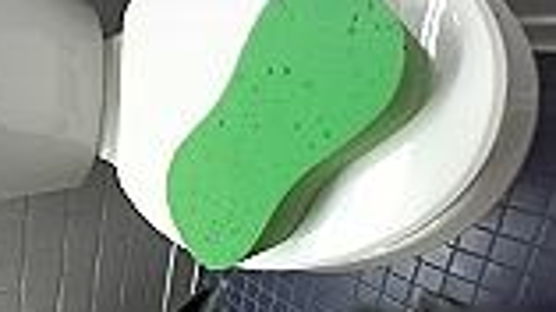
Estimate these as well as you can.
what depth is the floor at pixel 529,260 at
It's roughly 52.3 cm from the lens.

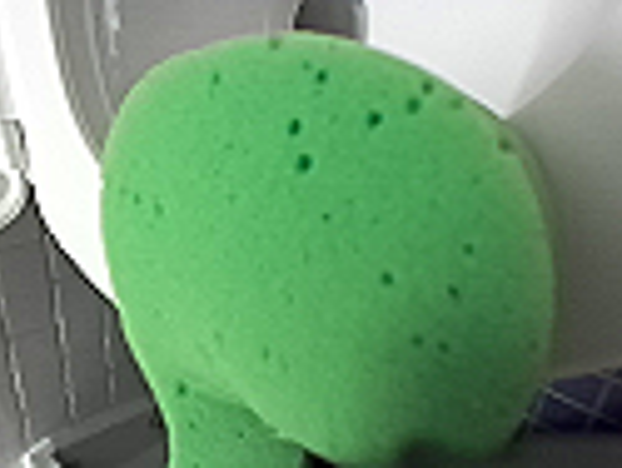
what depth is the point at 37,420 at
It's roughly 76.3 cm from the lens.

